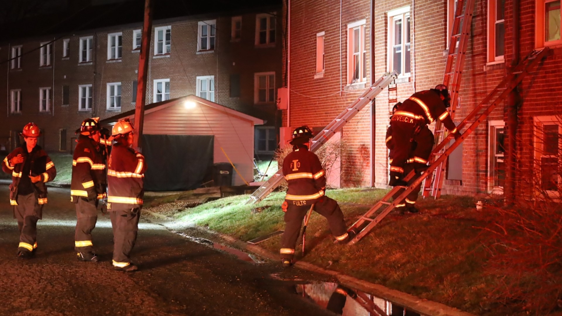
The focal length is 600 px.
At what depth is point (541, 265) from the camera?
5.58 meters

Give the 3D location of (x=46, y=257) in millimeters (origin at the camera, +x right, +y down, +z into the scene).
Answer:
(-3606, 1538, 9211)

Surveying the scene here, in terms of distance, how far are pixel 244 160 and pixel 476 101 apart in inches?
615

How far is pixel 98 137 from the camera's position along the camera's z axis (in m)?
9.37

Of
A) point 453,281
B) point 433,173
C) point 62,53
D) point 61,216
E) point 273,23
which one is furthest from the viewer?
point 62,53

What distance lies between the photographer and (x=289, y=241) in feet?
30.0

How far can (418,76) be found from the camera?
52.5ft

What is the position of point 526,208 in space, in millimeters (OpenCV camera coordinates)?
(2469, 511, 6027)

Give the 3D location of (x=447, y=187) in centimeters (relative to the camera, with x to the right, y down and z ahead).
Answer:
(419, 74, 1511)

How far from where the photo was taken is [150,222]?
1576cm

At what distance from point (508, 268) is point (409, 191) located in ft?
11.4

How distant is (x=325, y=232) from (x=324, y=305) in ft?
11.2

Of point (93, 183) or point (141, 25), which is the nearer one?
point (93, 183)

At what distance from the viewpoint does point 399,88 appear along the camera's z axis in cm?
1681

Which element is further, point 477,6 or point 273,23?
point 273,23

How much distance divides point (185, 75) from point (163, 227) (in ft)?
83.0

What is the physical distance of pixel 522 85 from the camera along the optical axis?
41.5ft

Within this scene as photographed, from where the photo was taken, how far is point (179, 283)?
25.6 feet

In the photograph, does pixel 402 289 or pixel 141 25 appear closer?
pixel 402 289

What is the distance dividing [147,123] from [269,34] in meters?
12.8

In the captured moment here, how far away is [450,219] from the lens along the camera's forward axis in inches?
376

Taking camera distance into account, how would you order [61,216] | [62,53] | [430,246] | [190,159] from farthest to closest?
[62,53]
[190,159]
[61,216]
[430,246]

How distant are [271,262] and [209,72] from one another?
29.7 metres
